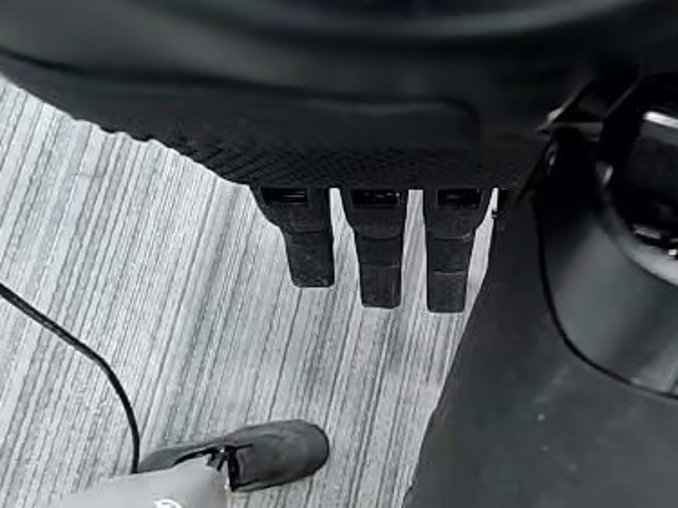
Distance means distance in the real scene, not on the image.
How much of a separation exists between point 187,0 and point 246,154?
0.130 feet

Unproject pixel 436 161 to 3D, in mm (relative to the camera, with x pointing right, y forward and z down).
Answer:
(16, 89, -15)

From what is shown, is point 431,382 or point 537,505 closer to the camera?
point 537,505

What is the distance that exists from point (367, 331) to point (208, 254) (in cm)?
19.3

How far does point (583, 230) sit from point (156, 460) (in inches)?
23.52

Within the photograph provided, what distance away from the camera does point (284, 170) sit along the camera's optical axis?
10.3cm

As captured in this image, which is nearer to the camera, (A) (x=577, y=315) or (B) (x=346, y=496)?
(A) (x=577, y=315)

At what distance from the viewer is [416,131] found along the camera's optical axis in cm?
6.2

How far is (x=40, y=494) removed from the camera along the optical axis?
0.568 metres

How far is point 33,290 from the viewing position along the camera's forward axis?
1.979ft

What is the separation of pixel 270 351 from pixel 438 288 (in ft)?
1.489

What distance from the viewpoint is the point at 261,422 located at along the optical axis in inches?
23.60

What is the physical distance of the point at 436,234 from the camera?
15.6 centimetres

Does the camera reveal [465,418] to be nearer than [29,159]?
Yes

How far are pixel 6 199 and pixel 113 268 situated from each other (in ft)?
0.396

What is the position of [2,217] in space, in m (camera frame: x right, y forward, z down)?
(-0.328, 0.615, -0.034)

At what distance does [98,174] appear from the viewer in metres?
0.632

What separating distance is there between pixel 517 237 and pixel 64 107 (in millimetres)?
52

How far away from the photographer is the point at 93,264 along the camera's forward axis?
0.613 meters

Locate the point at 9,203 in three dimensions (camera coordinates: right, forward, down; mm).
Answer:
(-323, 619, -48)

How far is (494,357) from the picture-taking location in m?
0.060
